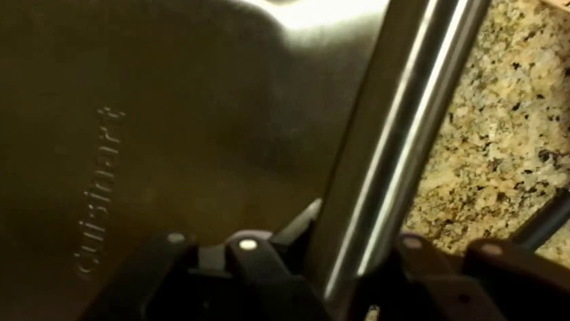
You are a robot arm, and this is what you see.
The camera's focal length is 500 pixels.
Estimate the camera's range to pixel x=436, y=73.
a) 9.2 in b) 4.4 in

b) 4.4 in

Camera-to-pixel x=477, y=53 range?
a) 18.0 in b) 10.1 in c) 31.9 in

a) 18.0 in

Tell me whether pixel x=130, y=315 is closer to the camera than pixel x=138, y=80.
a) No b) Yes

b) Yes

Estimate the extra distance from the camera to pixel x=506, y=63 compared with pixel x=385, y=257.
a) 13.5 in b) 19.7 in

a) 13.5 in

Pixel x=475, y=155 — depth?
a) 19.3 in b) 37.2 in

a) 19.3 in

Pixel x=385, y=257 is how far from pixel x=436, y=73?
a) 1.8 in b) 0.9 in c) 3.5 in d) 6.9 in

a) 1.8 in

